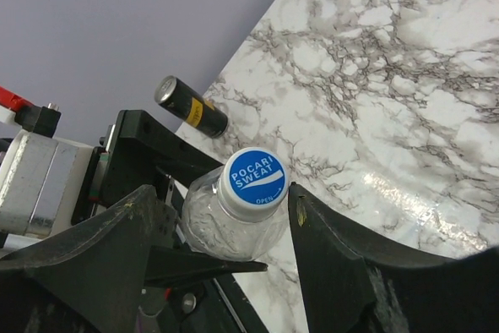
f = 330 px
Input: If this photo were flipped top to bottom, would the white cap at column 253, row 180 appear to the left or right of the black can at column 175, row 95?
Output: right
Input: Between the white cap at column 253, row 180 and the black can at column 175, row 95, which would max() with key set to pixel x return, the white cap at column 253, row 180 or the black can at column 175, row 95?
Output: the white cap
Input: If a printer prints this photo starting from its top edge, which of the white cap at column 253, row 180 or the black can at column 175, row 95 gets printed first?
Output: the black can
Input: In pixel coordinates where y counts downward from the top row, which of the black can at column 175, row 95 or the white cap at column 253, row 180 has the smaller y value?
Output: the black can
